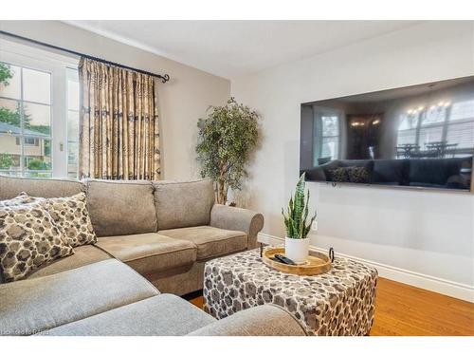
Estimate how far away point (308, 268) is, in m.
1.484
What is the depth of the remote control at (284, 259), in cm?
155.2
